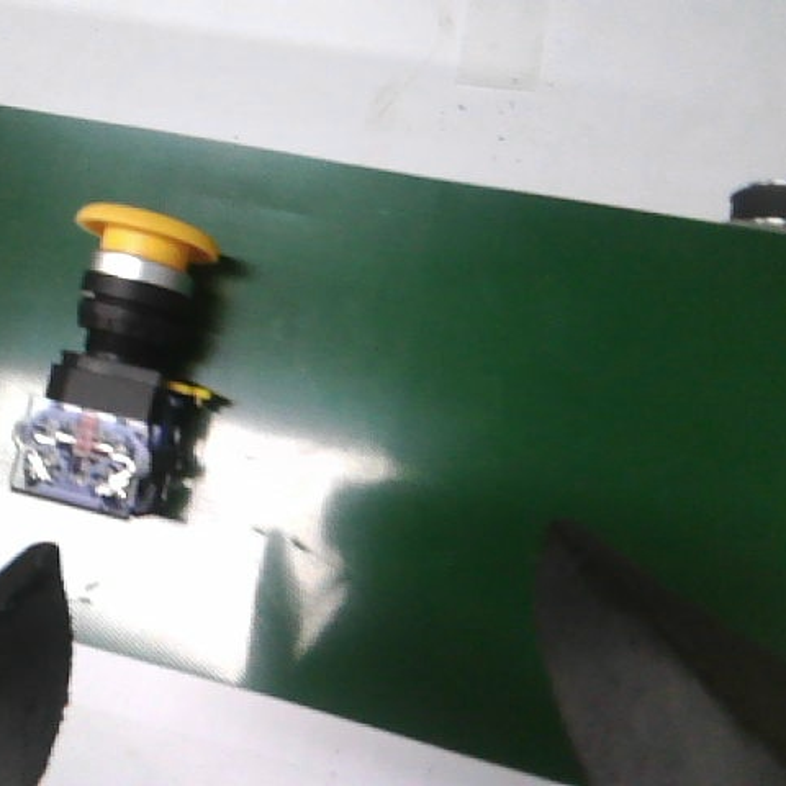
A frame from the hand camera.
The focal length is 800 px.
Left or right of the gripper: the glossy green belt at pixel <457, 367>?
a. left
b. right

b.

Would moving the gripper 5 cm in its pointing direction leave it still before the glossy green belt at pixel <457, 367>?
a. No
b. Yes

b.

